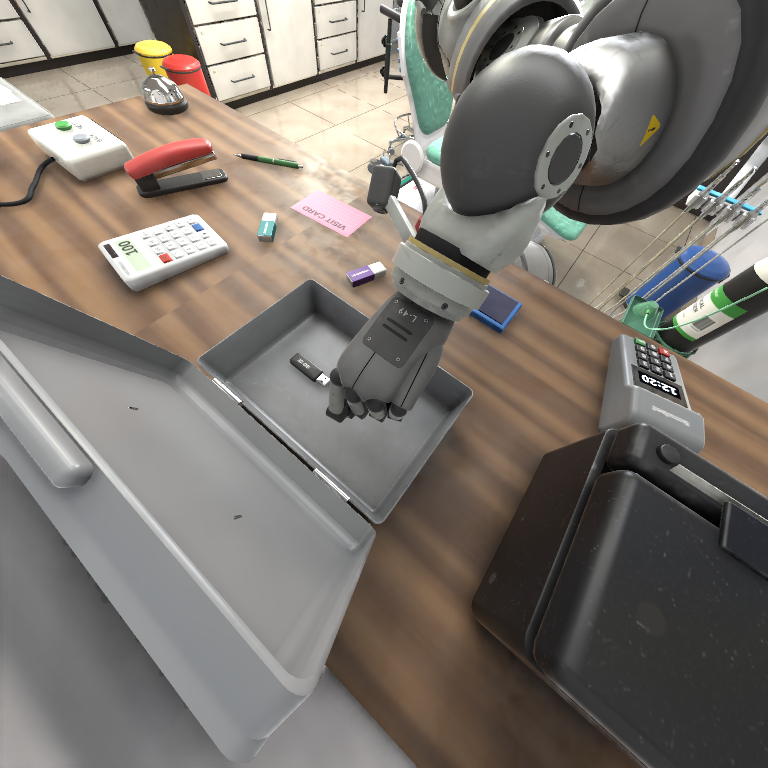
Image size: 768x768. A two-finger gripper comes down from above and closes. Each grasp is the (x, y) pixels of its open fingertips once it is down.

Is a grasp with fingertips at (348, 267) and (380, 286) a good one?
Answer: Yes

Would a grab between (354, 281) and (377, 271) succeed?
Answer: No

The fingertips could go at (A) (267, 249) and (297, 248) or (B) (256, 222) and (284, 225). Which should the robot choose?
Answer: B

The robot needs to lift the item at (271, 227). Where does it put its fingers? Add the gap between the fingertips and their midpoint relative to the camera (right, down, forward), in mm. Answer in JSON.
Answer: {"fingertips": [[255, 228], [282, 230]], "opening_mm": 45, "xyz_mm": [-194, -260, 464]}

